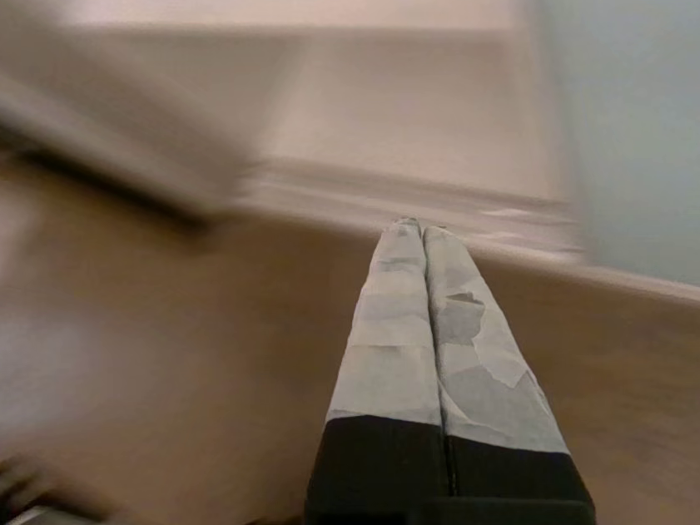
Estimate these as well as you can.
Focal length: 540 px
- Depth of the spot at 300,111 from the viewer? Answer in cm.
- 113.9 centimeters
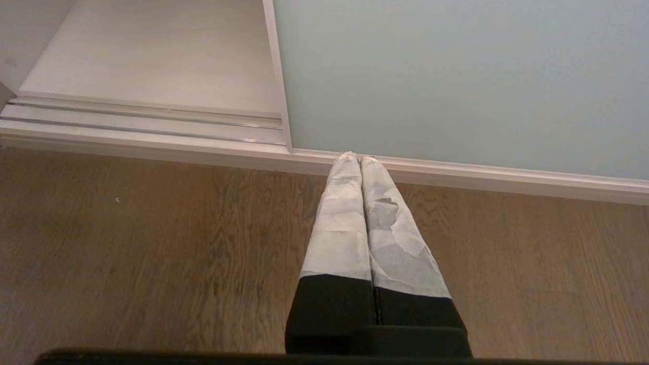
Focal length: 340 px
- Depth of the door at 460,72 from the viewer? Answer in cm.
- 49.3 centimeters
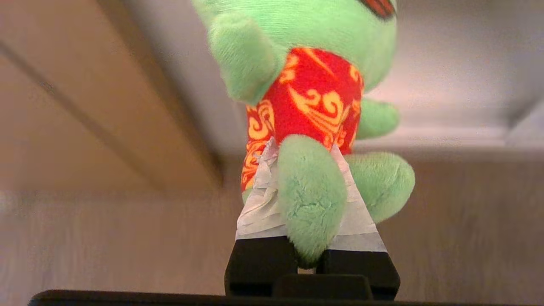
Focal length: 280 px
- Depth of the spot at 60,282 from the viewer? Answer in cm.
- 72.6 centimeters
